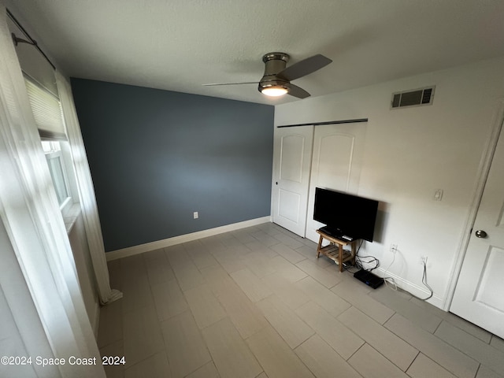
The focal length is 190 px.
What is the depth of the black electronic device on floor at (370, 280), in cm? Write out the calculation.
Endpoints: (356, 271), (382, 285)
True span ≈ 36.9 cm
Span in the image = √((382 - 356)² + (285 - 271)²) = 30 px
Depth = focal length × true span / span in the image = 190 × 36.9 / 30 = 233.7 cm
